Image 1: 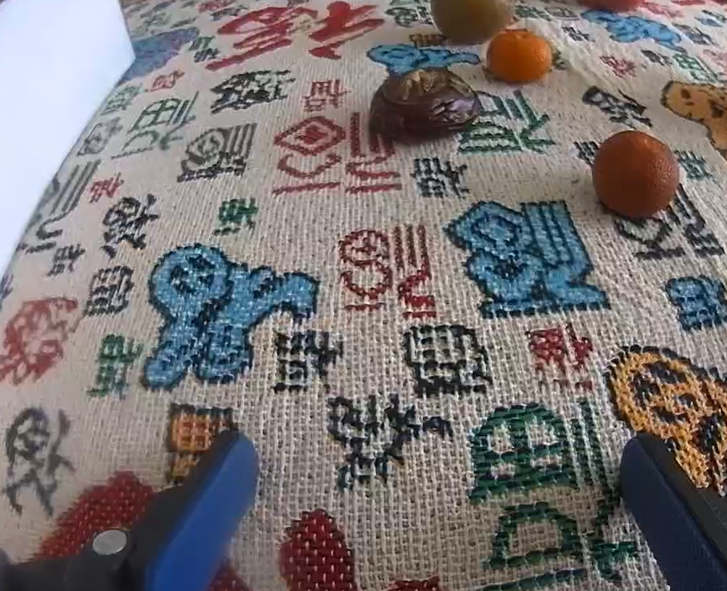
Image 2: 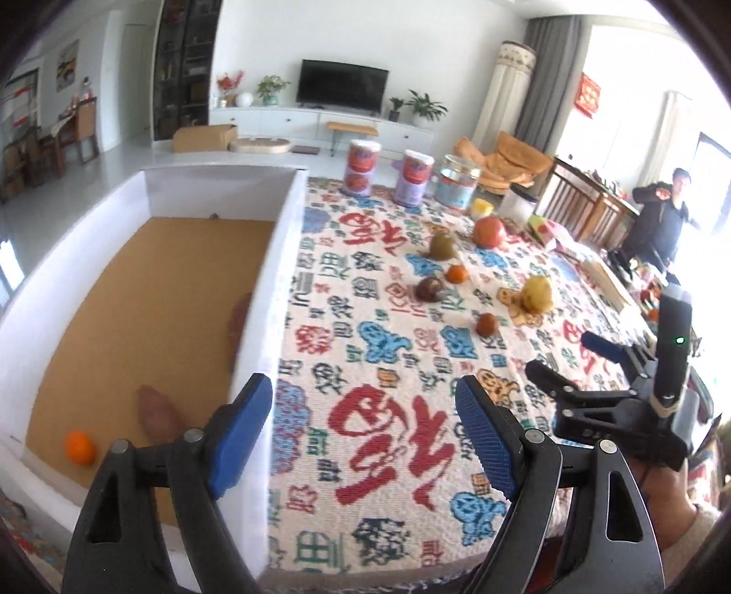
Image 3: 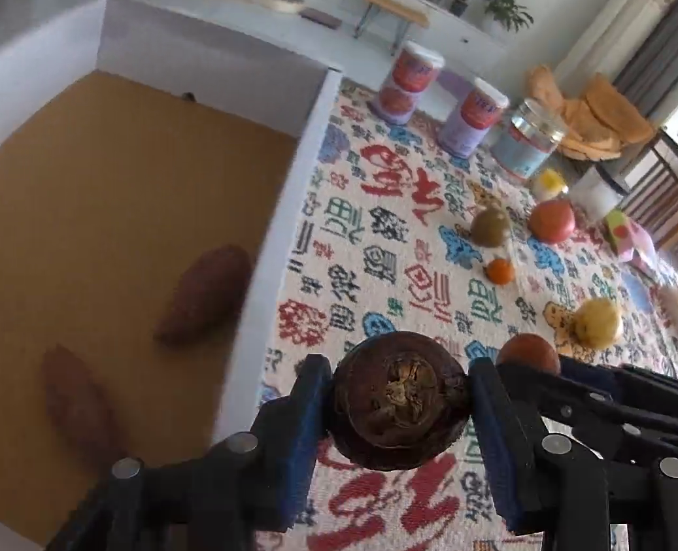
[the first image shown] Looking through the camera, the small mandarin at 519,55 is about 21.0 cm away.
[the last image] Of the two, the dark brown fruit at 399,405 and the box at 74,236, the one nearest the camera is the dark brown fruit.
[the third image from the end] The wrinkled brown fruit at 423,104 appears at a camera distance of 18.0 cm.
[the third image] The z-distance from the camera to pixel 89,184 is 29.8 cm.
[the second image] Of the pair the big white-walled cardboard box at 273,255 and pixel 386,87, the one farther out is pixel 386,87.
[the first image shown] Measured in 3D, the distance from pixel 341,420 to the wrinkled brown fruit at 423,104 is 12.3 cm.
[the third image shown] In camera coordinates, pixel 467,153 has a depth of 58.5 cm.
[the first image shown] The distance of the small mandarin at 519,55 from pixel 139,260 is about 19.0 cm.
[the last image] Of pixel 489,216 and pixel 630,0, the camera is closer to pixel 489,216.
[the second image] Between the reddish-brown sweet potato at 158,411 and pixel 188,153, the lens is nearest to the reddish-brown sweet potato at 158,411.
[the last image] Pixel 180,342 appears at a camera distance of 25.7 cm.
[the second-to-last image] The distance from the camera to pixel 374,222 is 50.9 cm.
